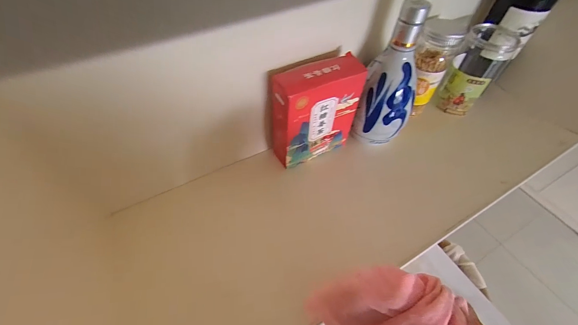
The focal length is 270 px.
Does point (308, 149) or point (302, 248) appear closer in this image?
point (308, 149)

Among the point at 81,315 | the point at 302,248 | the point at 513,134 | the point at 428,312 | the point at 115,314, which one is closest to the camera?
the point at 428,312

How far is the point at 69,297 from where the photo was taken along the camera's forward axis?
0.928ft

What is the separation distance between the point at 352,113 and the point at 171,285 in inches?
13.67

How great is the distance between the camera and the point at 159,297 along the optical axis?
14.19 inches

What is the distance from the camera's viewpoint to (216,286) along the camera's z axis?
0.408 m

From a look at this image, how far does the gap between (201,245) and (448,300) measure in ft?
1.088

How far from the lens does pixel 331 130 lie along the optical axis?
39.1 centimetres

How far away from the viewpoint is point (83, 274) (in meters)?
0.298

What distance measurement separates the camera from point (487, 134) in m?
0.660

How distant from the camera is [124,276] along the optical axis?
336mm

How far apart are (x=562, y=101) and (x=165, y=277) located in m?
0.738

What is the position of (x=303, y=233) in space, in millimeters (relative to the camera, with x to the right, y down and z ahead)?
(26, 128, 494)

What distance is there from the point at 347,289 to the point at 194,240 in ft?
0.870

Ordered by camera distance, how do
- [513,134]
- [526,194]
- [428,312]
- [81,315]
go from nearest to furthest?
[428,312] → [81,315] → [513,134] → [526,194]

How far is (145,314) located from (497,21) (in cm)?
66.2

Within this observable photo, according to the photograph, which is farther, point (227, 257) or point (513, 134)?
point (513, 134)

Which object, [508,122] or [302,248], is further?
[508,122]

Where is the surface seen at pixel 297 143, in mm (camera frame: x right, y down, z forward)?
(11, -26, 369)

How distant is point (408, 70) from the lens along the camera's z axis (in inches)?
13.74

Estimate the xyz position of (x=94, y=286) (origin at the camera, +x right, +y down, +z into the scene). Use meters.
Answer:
(-0.219, 0.140, 0.306)

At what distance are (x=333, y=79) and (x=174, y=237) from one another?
30.9 centimetres

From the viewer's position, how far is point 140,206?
14.42 inches
